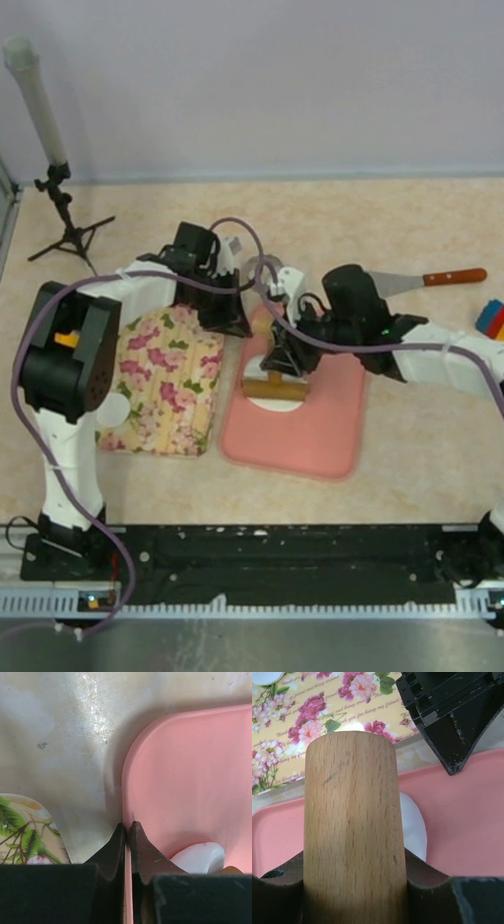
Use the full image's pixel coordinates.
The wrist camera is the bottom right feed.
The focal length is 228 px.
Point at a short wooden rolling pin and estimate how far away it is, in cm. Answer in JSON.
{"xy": [355, 814], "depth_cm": 7.1}
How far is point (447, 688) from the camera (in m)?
0.131
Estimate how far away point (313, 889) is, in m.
0.068
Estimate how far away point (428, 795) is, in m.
0.223
